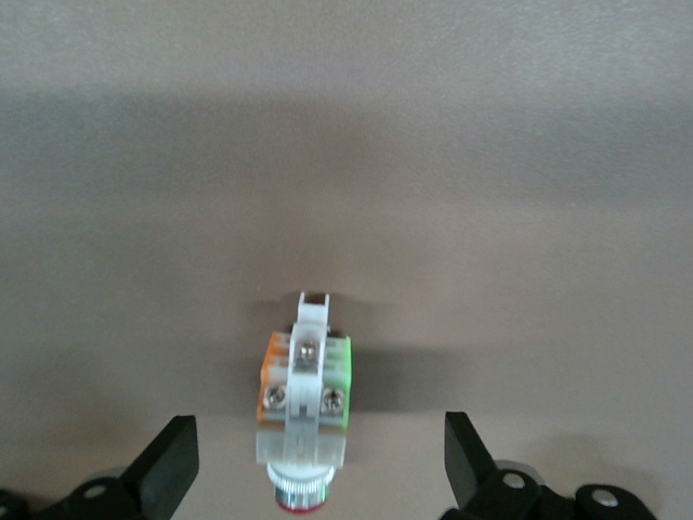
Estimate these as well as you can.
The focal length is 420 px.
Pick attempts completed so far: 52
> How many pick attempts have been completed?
52 pick attempts
> If I'm looking through this camera, how far away is the point at (552, 144), in m? Answer in JSON.
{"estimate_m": 0.136}
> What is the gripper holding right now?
Nothing
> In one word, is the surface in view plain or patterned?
Plain
> How much more distant than the point at (360, 278) is the point at (522, 434), in m? Answer in JSON.
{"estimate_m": 0.031}
> am i right that the point at (519, 166) is further from camera than the point at (3, 367)
Answer in JSON.
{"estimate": false}
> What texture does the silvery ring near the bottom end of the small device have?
Fine ridges
> Along the viewing direction, how far away is the spot located at (305, 412), in m? Answer in JSON.
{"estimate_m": 0.133}
